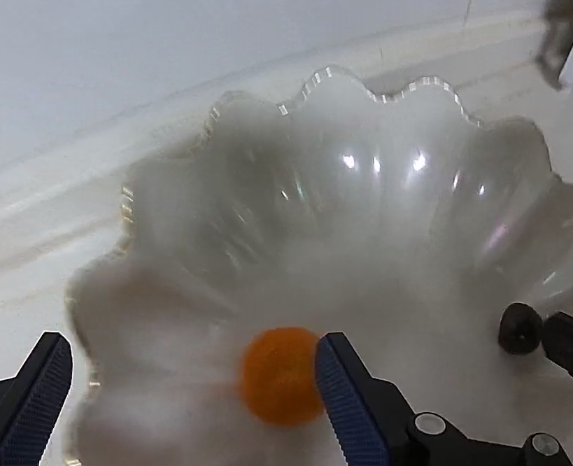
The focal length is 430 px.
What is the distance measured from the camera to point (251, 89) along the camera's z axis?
251mm

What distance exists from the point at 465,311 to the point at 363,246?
2.80 inches

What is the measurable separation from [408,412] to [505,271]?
0.595 feet

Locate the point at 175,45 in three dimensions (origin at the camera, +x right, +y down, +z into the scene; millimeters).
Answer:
(-54, -98, 203)

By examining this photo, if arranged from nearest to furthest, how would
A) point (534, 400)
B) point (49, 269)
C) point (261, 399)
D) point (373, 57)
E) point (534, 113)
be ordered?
point (261, 399)
point (534, 400)
point (49, 269)
point (373, 57)
point (534, 113)

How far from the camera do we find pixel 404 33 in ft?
0.930

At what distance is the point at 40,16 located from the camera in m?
0.150

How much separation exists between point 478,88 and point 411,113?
16.4 cm

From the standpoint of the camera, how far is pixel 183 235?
8.11 inches

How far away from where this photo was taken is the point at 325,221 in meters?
0.247

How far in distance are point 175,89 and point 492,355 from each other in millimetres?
230

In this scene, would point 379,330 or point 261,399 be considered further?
point 379,330

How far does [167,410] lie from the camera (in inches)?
6.76

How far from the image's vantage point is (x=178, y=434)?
168 millimetres

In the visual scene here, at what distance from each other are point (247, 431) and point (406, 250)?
13.3cm

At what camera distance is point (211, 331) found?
20.9 centimetres

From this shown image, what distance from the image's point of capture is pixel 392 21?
26.9 cm

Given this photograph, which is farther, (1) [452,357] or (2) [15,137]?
(1) [452,357]

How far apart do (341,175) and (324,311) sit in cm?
7.6

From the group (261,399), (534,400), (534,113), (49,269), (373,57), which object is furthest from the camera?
(534,113)

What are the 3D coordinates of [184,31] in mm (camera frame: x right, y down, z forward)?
(-48, -104, 199)

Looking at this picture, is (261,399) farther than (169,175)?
No

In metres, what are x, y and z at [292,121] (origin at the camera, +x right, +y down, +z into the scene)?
(0.004, -0.060, 0.228)
